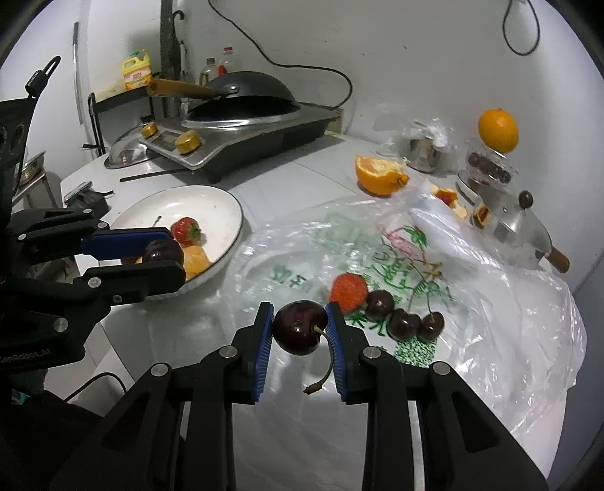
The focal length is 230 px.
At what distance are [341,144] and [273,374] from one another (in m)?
0.55

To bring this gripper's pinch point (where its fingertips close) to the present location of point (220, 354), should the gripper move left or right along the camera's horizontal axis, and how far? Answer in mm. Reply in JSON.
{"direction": "left", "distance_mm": 30}

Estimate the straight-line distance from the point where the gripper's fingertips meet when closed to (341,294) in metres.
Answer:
0.08

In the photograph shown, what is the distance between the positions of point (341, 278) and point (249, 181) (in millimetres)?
255

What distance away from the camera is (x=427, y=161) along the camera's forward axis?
1.463ft

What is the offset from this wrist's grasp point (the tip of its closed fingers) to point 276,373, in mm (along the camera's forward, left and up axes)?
(34, 18, -62)

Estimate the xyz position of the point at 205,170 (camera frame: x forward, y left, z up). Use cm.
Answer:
(33.3, 14.7, 12.1)

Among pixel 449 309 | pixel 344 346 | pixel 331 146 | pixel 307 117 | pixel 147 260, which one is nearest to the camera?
pixel 344 346

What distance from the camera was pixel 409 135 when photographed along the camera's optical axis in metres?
0.42

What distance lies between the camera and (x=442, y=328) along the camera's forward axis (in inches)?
6.79

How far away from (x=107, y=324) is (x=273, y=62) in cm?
81.0

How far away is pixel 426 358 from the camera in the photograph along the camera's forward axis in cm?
17.1

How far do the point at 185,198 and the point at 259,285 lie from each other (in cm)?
17.9

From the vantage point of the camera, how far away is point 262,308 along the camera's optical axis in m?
0.11

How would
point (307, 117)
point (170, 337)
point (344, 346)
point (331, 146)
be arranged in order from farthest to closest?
point (331, 146) → point (307, 117) → point (170, 337) → point (344, 346)

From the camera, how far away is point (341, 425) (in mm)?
133

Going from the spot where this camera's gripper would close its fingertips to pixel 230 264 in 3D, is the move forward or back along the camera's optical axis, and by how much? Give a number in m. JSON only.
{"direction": "forward", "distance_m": 0.070}

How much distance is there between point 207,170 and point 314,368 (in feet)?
1.03

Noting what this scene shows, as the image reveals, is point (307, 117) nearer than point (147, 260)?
No

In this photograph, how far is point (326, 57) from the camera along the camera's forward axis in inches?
19.73

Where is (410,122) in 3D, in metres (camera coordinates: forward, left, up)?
(0.429, -0.253, 0.282)

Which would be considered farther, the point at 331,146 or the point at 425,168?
the point at 331,146

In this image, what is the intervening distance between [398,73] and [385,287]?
55.3 cm

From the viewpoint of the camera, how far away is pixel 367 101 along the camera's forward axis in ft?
1.73

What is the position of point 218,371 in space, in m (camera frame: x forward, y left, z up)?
(0.068, 0.027, -0.042)

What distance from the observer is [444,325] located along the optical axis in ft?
0.57

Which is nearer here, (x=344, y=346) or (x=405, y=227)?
(x=344, y=346)
